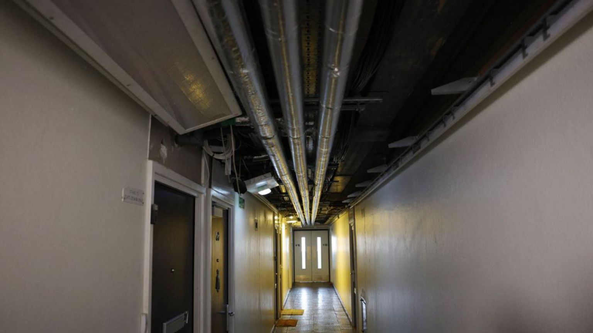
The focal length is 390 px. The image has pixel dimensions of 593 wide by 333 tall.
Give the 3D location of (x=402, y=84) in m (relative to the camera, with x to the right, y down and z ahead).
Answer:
(0.68, -0.52, 2.53)

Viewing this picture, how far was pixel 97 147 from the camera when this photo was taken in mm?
1508

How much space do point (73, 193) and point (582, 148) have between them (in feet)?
5.20

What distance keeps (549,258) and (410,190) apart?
1830 mm

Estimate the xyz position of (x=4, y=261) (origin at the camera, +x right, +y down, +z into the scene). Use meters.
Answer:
(-0.76, 0.25, 1.03)

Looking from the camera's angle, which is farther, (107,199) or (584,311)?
(107,199)

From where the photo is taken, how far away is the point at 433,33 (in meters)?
1.90

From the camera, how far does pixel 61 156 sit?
4.24 ft

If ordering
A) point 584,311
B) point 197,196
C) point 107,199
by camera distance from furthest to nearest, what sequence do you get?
point 197,196, point 107,199, point 584,311

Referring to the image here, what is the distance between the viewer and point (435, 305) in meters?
2.55

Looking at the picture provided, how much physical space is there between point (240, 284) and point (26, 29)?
3.68 meters

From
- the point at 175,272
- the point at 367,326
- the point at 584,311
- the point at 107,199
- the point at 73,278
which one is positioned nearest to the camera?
the point at 584,311

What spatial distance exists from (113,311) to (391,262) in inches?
115

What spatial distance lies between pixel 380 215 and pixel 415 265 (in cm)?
159

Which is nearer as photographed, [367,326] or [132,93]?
[132,93]

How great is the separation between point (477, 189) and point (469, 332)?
0.74 m

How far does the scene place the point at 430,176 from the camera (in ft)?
8.46

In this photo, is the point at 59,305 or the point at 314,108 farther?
the point at 314,108

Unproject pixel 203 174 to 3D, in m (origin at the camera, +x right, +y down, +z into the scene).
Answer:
(-0.71, 0.06, 2.98)

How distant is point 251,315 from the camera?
5.11m

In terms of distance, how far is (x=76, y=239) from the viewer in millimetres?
1365

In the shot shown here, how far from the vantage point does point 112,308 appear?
161 cm

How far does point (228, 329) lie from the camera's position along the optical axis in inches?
149
